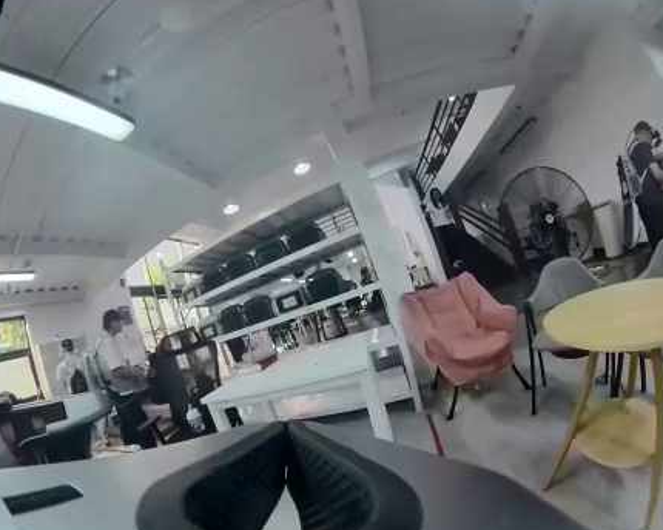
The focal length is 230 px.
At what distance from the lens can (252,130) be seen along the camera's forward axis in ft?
7.940

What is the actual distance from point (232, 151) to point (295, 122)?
81.7cm

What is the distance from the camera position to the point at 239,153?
268.4cm

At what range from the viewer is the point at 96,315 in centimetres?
342.7

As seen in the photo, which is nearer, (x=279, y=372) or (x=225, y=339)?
(x=279, y=372)

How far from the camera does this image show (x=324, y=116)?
8.338ft

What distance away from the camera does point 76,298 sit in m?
3.099

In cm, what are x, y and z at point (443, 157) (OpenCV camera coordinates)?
(305.3, -291.9, 617.4)

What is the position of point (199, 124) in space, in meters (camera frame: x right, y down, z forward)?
(-1.222, -1.465, 1.982)

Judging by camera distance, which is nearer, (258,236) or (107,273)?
(258,236)

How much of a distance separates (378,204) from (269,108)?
1491 mm

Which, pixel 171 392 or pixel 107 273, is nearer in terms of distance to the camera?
pixel 171 392

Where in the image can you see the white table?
(304, 370)

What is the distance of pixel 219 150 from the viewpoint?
2.463 metres

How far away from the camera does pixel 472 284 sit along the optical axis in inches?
80.60

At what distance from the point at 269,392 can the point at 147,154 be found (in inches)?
92.50

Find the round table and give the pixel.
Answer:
(631, 315)

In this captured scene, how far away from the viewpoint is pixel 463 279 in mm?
2130

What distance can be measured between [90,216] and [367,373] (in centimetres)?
357.0
